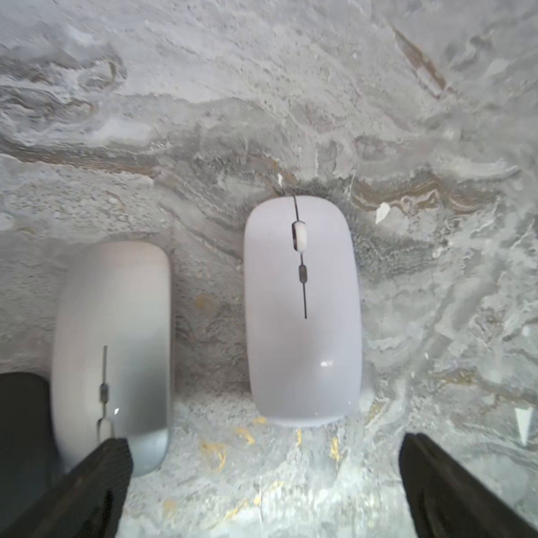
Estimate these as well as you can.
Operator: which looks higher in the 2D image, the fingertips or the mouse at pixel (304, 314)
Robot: the mouse at pixel (304, 314)
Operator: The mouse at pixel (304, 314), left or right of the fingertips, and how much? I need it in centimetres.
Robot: right by 1.8 cm
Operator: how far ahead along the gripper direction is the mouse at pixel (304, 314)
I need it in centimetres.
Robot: 5.5 cm
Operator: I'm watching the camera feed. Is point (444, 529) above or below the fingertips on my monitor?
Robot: below
